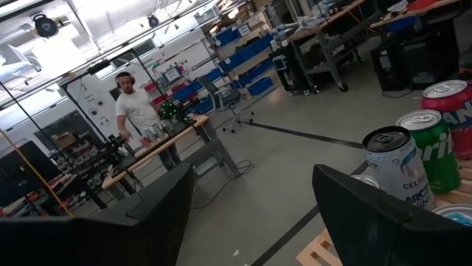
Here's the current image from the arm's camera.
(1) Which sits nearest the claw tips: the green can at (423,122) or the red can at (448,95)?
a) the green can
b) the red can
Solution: a
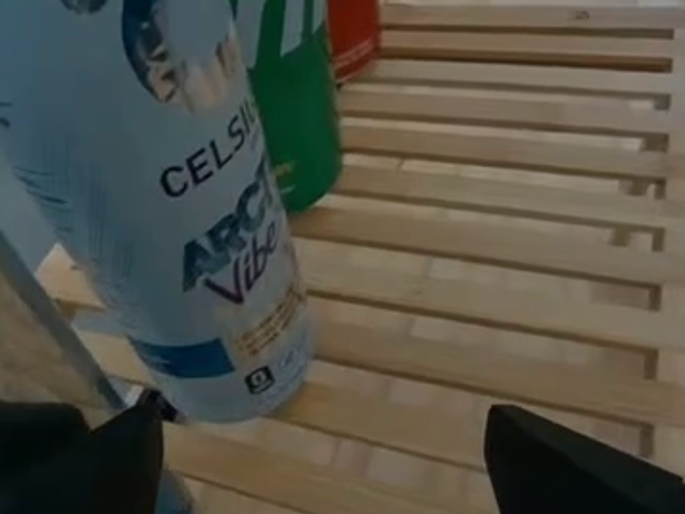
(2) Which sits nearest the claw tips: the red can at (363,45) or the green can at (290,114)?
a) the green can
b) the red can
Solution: a
